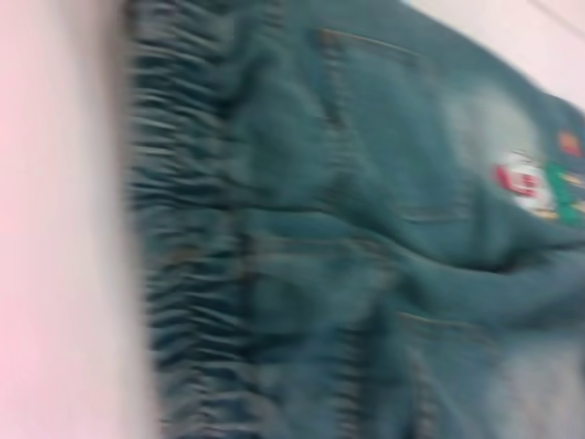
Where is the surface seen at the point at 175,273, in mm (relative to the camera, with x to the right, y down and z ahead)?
(-44, 21, 225)

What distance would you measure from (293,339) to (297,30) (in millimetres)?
166

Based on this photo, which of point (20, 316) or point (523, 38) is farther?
point (523, 38)

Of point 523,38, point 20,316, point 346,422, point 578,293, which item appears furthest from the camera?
point 523,38

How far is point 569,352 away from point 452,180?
147mm

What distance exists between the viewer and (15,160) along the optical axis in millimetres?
200

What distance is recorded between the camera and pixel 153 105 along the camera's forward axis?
22.9 cm

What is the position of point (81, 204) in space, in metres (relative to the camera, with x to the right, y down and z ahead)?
(-0.077, -0.007, 0.212)

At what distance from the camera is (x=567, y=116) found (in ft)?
1.638

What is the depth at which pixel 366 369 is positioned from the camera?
27.4 centimetres

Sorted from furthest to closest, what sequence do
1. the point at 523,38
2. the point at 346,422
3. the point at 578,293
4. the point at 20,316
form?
the point at 523,38, the point at 578,293, the point at 346,422, the point at 20,316

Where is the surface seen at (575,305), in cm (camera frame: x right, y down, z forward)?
(20.7, 6.0, 40.3)

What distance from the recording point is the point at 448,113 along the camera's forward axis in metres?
0.384

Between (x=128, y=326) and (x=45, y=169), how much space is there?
0.216 ft

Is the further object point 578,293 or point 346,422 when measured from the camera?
point 578,293

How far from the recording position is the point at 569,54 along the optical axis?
599 millimetres

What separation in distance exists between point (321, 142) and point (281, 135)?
0.023m

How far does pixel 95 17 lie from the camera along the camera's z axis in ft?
0.767

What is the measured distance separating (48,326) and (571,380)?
0.344 meters

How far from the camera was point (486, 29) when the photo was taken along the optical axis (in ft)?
1.572

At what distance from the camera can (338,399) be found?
26.0 centimetres

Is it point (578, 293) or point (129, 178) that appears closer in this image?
point (129, 178)

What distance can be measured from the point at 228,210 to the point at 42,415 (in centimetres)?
10.6
